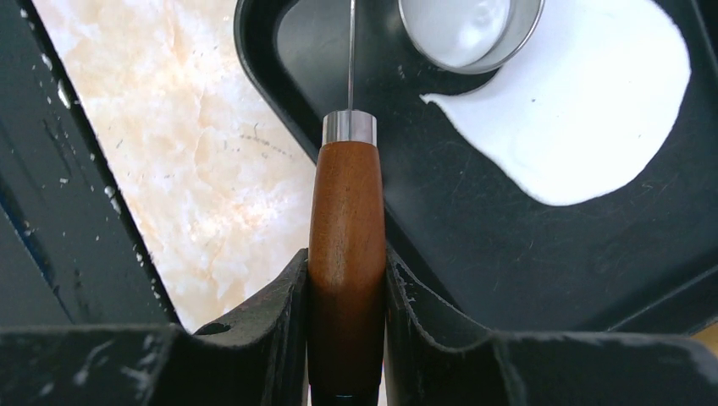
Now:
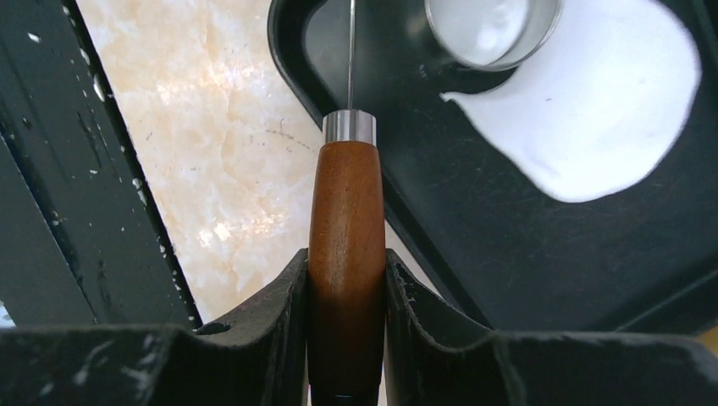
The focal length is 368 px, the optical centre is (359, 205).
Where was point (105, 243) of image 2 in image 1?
[80, 252]
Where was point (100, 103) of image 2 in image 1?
[66, 110]
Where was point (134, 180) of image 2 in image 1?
[106, 188]
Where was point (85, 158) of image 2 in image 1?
[55, 167]
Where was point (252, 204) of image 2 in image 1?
[229, 211]
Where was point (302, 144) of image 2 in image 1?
[278, 149]
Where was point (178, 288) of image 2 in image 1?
[157, 296]
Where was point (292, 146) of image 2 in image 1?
[267, 152]
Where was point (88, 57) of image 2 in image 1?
[50, 62]
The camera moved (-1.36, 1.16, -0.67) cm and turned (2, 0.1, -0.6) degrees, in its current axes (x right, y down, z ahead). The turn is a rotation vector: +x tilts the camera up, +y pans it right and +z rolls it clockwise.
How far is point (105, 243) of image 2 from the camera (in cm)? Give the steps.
Same point in image 1: (80, 252)
Lens distortion: small
Without the rotation = (80, 252) rotated by (-2, -0.1, 0.6) degrees = (77, 262)
Parallax in x = 77 - 105 = -28 px
Pixels from centre = 77 - 359 = -282 px
Depth = (focal length * move right - pixels from centre * move ahead) / parallax = (368 * (-1.36) - (-282) * (-0.67)) / (-28) = (-500.48 - 188.94) / (-28) = -689.42 / (-28) = 24.6 cm
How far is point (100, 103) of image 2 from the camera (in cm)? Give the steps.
Same point in image 1: (66, 110)
Lens distortion: small
Without the rotation = (66, 110) rotated by (-2, -0.1, 0.6) degrees = (68, 120)
Parallax in x = 68 - 100 = -32 px
Pixels from centre = 68 - 359 = -291 px
Depth = (focal length * move right - pixels from centre * move ahead) / parallax = (368 * (-1.36) - (-291) * (-0.67)) / (-32) = (-500.48 - 194.97) / (-32) = -695.45 / (-32) = 21.7 cm
